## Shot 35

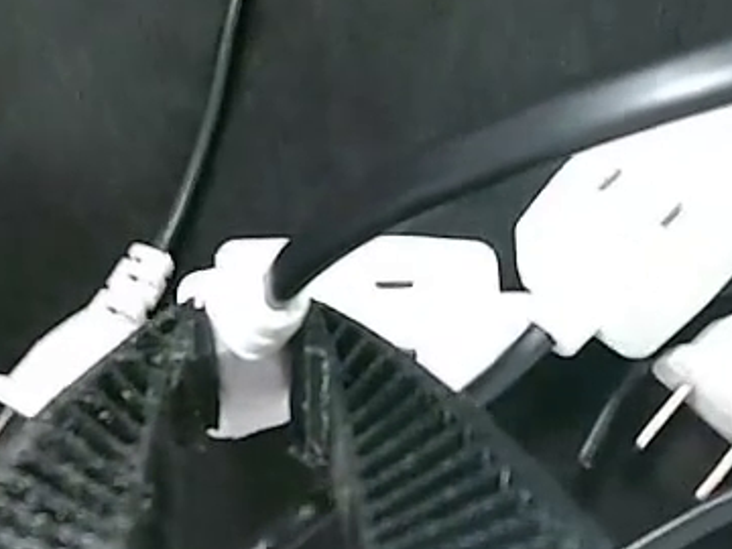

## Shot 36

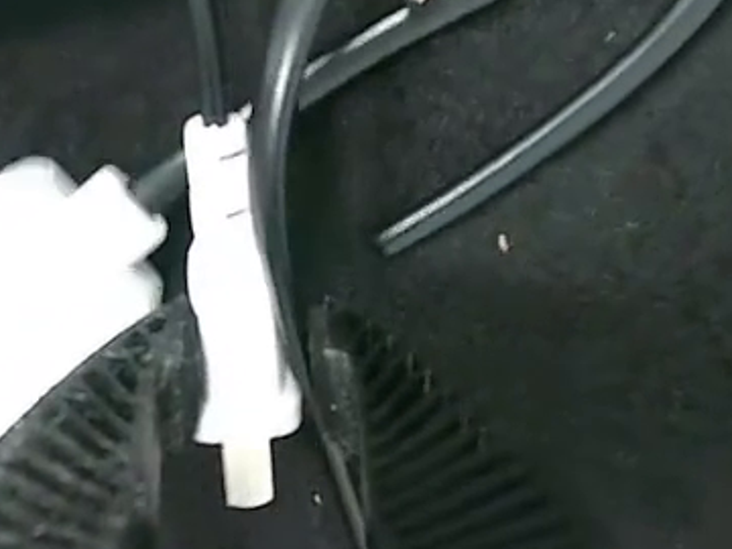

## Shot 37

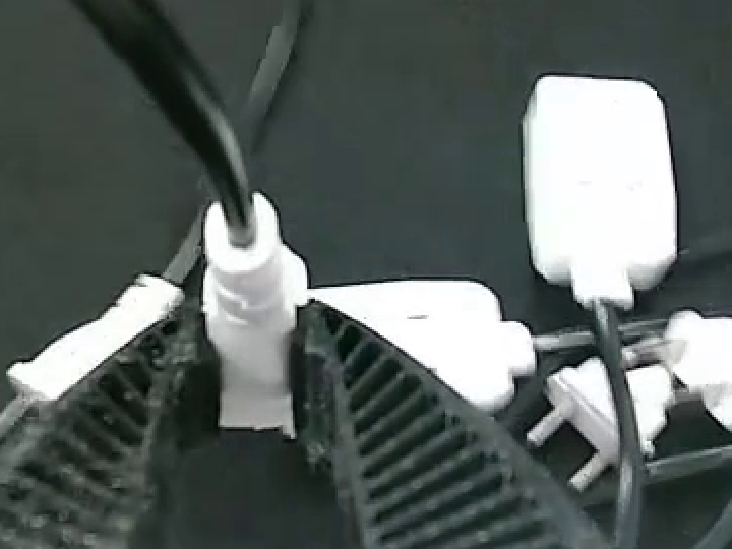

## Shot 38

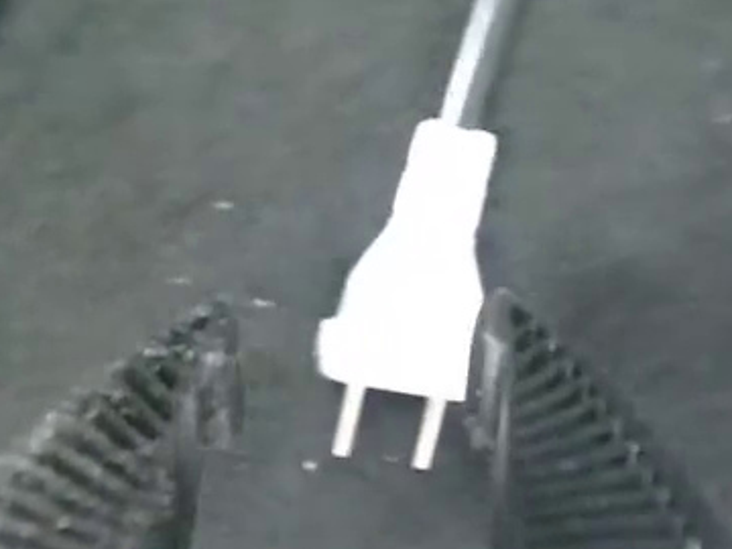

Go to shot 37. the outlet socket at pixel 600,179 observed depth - 21.2cm
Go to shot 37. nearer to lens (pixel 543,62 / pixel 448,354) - pixel 448,354
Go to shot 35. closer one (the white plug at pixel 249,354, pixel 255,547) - the white plug at pixel 249,354
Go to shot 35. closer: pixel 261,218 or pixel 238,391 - pixel 238,391
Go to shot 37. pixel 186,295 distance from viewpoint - 21.6cm
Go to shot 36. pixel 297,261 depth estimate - 12.9cm
